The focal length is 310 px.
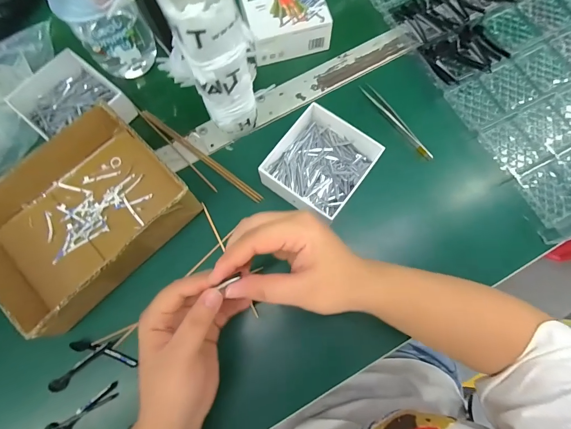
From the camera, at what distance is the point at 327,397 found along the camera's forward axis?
17.03 inches

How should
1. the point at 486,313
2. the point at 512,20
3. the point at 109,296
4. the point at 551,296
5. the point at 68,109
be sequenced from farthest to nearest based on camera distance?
the point at 551,296 > the point at 512,20 > the point at 68,109 > the point at 109,296 > the point at 486,313

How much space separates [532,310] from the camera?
0.920ft

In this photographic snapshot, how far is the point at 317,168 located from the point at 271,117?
0.095 meters

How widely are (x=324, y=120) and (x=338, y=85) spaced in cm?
7.2

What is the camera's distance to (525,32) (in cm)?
42.9

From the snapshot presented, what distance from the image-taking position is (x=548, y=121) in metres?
0.394

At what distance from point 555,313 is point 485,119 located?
97.7cm

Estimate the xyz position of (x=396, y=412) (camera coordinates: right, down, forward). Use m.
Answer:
(0.104, 0.184, 0.293)

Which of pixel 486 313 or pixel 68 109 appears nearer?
pixel 486 313

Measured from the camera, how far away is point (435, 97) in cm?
39.6

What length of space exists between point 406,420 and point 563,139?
1.241 ft

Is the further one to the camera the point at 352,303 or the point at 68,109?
the point at 68,109

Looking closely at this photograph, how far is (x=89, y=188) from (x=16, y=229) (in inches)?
3.46

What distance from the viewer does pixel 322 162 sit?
36.9cm

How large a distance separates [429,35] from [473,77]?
0.081m

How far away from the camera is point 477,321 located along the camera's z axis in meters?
0.287

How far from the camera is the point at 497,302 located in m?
0.283

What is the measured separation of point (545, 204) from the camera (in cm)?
36.1

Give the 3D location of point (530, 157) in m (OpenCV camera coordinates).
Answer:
(0.294, -0.068, 0.378)

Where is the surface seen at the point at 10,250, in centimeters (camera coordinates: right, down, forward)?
(-30.4, 4.0, 34.8)

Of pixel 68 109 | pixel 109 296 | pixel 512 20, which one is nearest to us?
pixel 109 296

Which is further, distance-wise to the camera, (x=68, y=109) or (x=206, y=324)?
(x=68, y=109)
